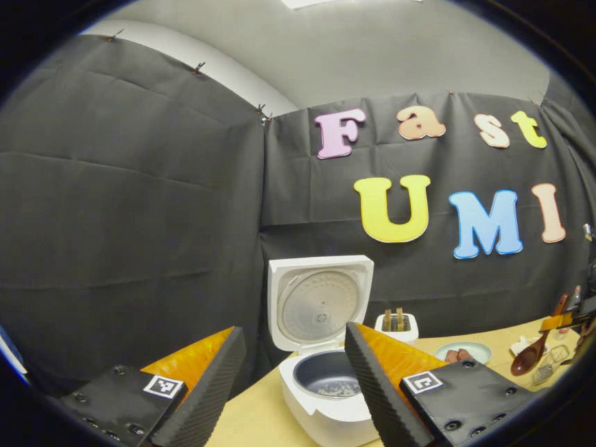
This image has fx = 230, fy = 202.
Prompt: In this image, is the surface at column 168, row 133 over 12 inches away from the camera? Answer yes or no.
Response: Yes

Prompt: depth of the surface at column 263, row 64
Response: 88 inches

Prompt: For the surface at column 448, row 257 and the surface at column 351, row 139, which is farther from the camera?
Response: The surface at column 351, row 139

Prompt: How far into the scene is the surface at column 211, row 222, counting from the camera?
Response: 37 inches

